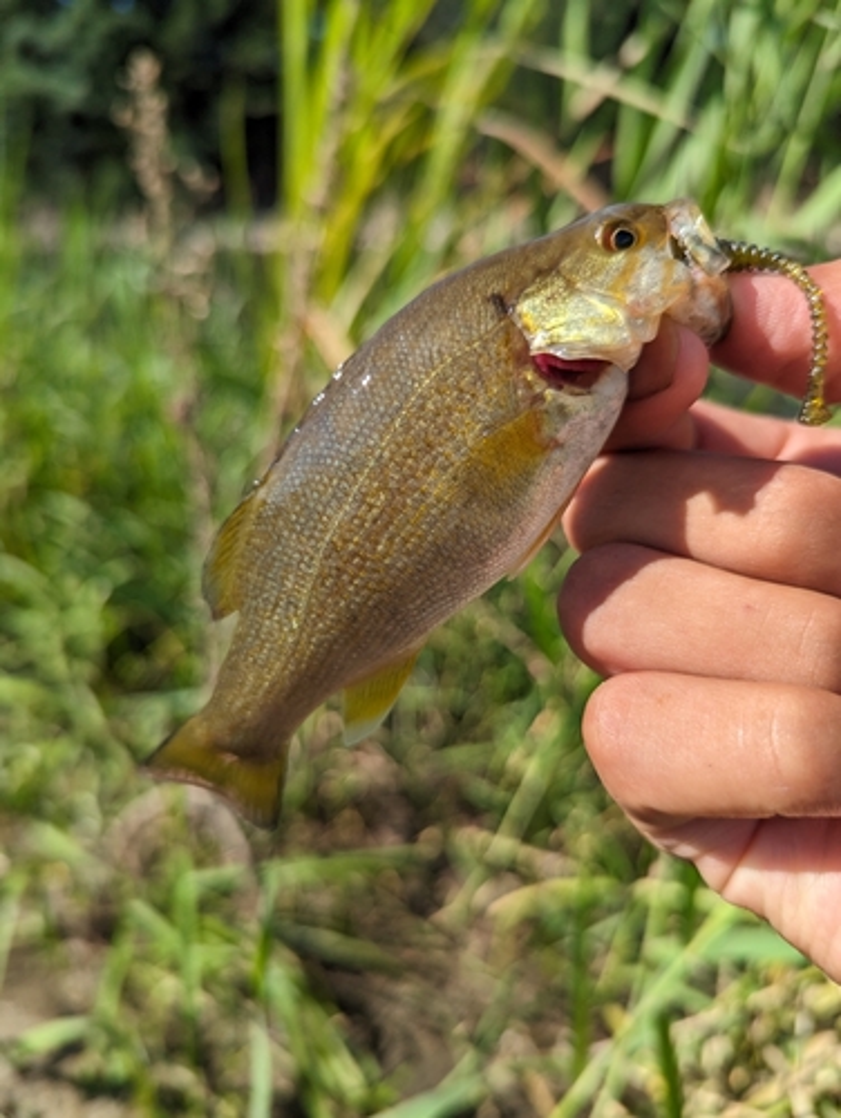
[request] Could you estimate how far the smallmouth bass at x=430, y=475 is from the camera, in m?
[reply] 0.211 m
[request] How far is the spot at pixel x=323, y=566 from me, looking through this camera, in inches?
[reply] 8.6 in
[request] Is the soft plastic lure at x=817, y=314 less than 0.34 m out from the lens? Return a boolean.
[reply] true
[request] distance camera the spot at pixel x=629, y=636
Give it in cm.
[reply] 21.9 cm
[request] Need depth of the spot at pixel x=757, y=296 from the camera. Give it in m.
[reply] 0.218 m
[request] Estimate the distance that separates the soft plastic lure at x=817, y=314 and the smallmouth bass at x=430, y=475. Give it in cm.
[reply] 6.1 cm
